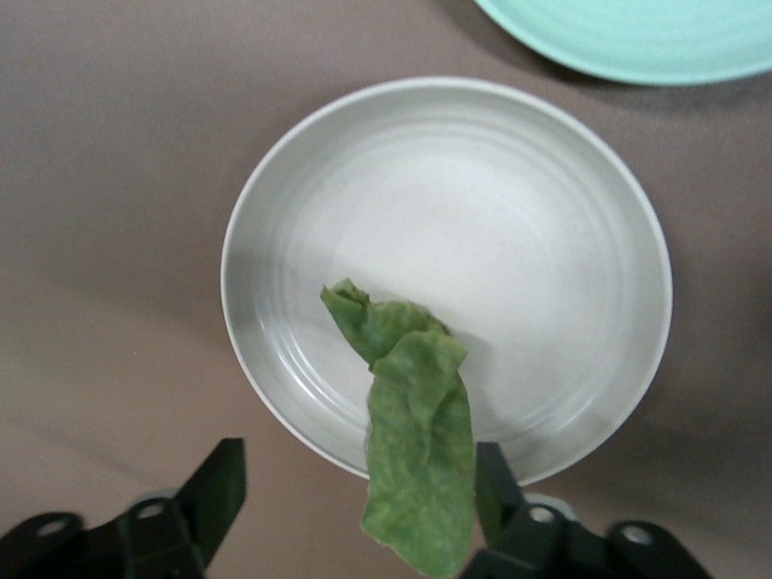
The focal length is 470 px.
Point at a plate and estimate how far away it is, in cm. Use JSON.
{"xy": [483, 217], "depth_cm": 20.5}
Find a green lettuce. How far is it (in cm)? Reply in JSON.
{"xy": [416, 448], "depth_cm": 21.2}
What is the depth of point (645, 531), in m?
0.10
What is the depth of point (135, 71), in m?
0.22
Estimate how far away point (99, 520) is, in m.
0.34
